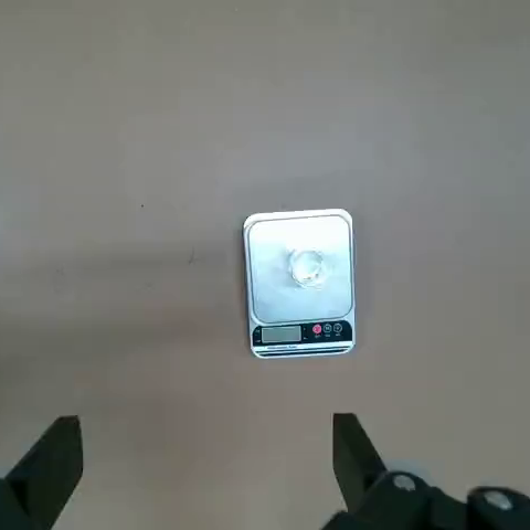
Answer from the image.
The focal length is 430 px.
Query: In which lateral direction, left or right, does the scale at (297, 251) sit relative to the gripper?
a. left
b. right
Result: b
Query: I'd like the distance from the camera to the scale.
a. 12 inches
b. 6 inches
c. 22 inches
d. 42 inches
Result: c
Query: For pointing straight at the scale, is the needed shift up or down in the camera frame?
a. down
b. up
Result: b
